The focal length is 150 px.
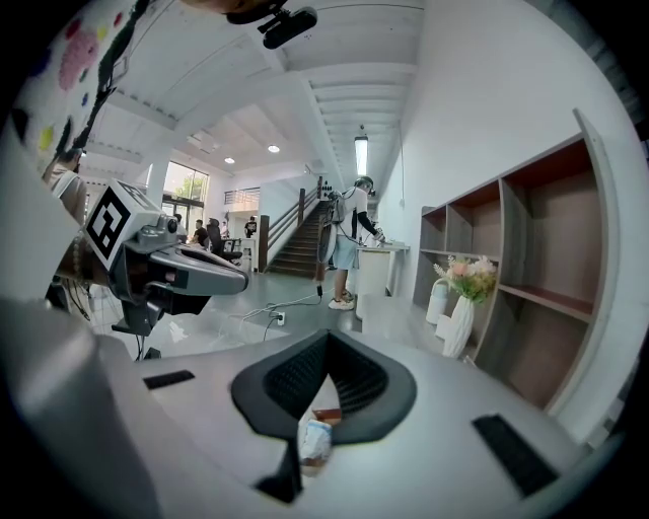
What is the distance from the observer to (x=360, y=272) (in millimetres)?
1526

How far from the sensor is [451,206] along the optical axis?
52.7 cm

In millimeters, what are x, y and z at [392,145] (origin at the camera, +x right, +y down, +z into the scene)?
(1137, -1955, 2253)

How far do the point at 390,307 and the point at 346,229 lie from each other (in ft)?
3.276

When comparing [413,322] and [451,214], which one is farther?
[413,322]

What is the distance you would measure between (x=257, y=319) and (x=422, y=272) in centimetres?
148.4

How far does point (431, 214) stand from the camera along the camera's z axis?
2.487 feet

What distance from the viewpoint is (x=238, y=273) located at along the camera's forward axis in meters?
0.154

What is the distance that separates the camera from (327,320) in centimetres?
149.0

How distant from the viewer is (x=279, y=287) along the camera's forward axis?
2418 millimetres

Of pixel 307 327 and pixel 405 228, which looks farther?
pixel 405 228

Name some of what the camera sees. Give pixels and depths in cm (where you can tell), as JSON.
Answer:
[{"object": "person", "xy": [350, 232], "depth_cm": 160.8}, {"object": "stairs", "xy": [296, 244]}]

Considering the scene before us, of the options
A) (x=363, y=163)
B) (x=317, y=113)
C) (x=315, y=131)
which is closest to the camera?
(x=317, y=113)

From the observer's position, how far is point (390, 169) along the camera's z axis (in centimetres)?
255.6

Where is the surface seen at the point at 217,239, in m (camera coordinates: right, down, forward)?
(-2.127, -0.314, 2.569)

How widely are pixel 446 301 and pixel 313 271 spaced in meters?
2.718

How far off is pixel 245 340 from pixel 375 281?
1368 millimetres

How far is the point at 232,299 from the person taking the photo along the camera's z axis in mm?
1775
